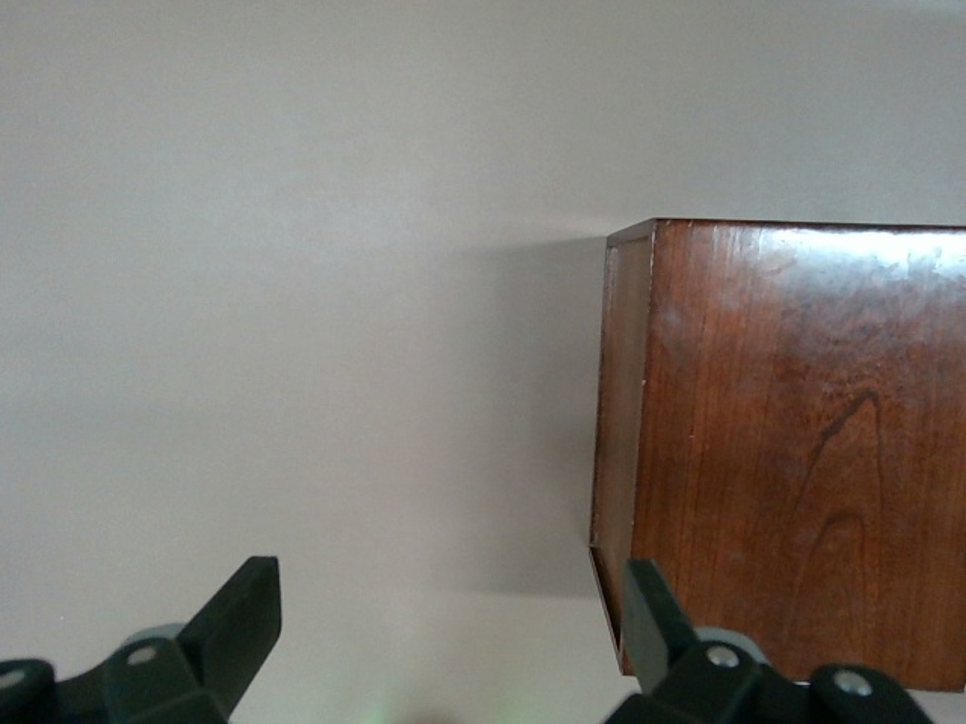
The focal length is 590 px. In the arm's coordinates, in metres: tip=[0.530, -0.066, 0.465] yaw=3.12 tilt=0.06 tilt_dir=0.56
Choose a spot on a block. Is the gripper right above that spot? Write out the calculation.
Block: pixel (782, 408)
Going straight down, the gripper lands at: (501, 372)
Gap right in the picture ≈ 0.204 m
Gap up in the picture ≈ 0.001 m
Picture right, in the arm's axes = (cos(yaw), sin(yaw)) = (cos(3.12), sin(3.12)) = (-1.000, 0.022)
Picture up, in the arm's axes = (-sin(yaw), cos(yaw)) = (-0.022, -1.000)
Move = gap right × picture right + gap up × picture up = 0.204 × (-1.000, 0.022) + 0.001 × (-0.022, -1.000) = (-0.204, 0.003) m
New position = tip + move = (0.530, -0.066) + (-0.204, 0.003) = (0.326, -0.063) m
Length of the move = √((-0.204)² + 0.003²) = 0.204 m
Lined up (within 0.02 m)? 0.204 ≥ 0.02, so no
